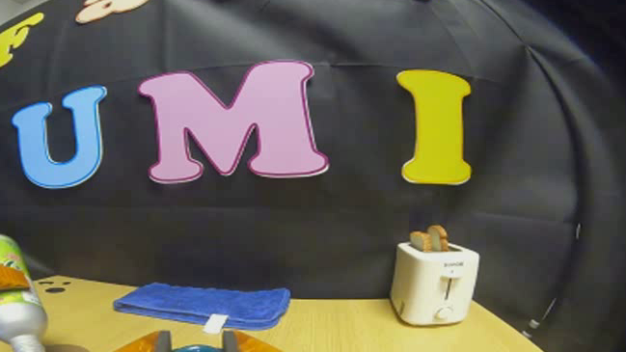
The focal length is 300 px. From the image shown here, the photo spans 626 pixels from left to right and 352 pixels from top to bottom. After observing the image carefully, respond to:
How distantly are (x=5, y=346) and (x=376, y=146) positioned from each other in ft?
2.462

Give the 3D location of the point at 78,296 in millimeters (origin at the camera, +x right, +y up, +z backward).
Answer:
(-524, -307, -453)

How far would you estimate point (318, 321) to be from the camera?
17.81 inches

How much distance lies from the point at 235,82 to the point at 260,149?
6.06 inches

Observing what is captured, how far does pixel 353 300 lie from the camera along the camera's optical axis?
0.554 metres

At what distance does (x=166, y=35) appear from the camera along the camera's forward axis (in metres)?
0.490

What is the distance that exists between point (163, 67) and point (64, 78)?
280 mm

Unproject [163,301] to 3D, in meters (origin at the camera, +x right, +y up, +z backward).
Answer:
(-0.284, -0.280, -0.470)

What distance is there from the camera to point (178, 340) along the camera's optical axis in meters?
0.351

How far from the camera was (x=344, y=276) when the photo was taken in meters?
0.558

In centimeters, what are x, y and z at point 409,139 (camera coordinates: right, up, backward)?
(19.3, 8.7, -52.1)

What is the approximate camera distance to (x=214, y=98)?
513 millimetres

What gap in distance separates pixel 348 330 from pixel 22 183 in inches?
35.01

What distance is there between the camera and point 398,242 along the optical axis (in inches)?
21.43

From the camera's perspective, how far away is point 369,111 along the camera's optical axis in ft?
1.703

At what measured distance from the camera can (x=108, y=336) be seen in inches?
12.33

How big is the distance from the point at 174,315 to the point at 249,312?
144mm

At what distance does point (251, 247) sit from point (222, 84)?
14.41 inches
